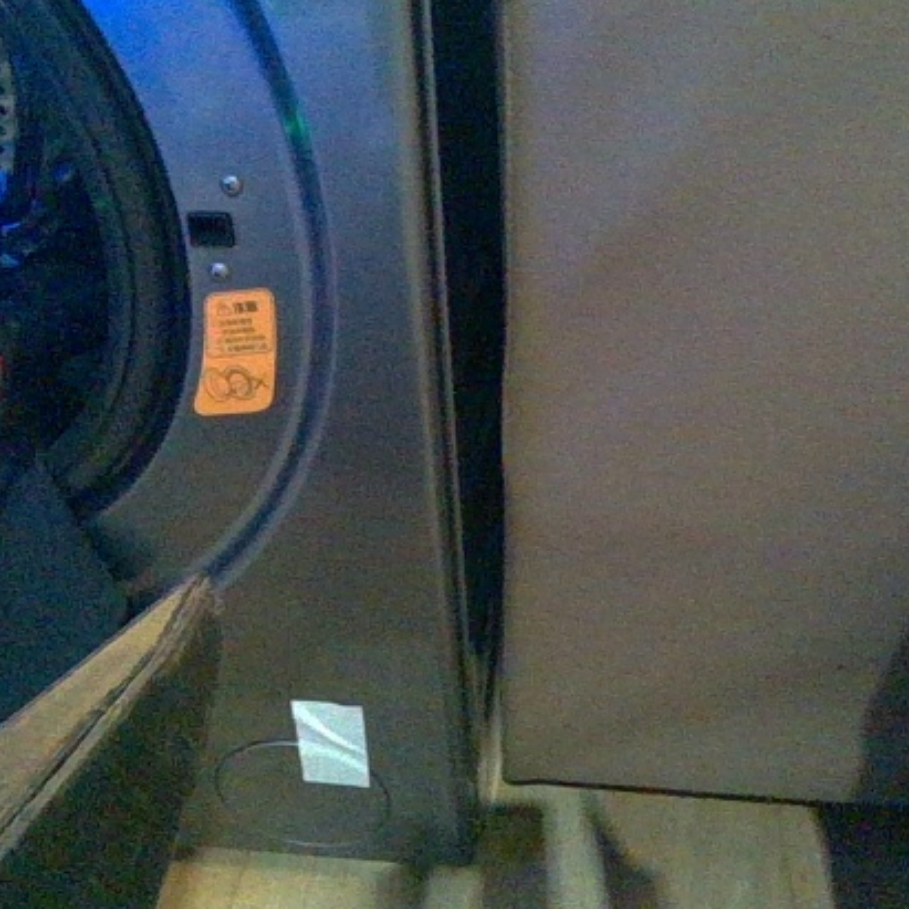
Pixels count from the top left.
Distance of the washing machine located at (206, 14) from the gripper fingertips? A rough figure will do.
approx. 27 centimeters
